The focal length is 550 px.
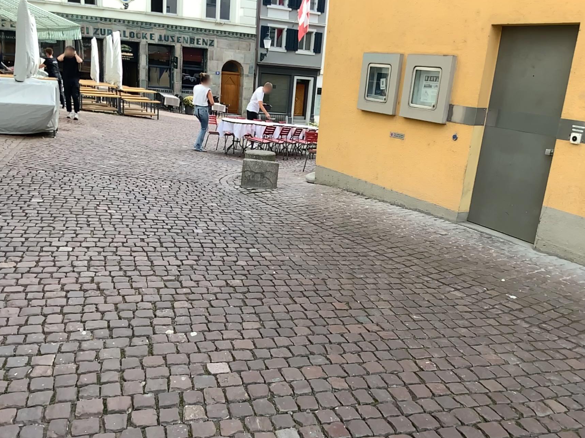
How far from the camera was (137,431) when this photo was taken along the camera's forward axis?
205 cm

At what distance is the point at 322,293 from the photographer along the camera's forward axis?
371 cm

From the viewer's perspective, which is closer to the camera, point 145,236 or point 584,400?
point 584,400

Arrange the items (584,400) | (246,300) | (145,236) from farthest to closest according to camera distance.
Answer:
(145,236) → (246,300) → (584,400)

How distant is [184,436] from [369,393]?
2.86 ft

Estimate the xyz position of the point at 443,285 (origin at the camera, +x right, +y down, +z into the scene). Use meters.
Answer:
(1.13, 0.50, 4.09)

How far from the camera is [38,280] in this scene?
11.2 ft

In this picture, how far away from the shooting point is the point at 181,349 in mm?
2701

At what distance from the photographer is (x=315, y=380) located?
2543 mm

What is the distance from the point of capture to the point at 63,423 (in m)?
2.05

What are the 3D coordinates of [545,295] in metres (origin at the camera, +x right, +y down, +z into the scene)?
(1.88, 0.57, 4.05)

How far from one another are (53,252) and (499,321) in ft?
10.3

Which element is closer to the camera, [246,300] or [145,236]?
[246,300]

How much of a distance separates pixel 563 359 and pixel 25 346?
2.82 metres

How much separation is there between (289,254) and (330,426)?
2378mm

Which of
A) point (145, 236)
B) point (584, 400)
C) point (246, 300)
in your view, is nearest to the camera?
point (584, 400)

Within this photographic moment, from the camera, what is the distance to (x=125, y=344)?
8.83 feet

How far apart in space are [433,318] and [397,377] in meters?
0.88

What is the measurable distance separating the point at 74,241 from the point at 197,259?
0.99m

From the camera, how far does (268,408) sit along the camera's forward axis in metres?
2.28

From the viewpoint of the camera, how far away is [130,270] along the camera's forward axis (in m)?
3.74

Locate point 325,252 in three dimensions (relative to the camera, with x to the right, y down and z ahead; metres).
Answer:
(0.28, 0.29, 4.70)
